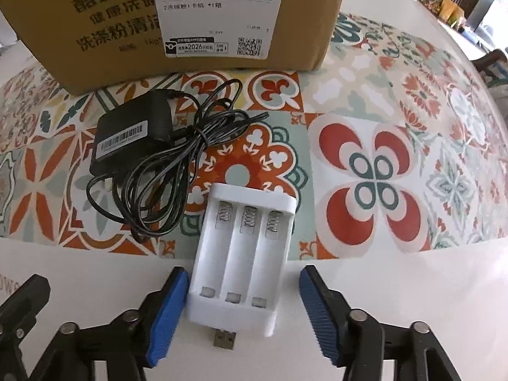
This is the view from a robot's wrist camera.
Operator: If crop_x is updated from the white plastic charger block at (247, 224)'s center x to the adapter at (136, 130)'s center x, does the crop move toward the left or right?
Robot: left
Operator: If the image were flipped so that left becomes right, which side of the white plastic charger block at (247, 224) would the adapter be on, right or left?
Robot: right
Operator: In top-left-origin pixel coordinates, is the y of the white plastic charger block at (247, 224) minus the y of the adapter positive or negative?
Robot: positive
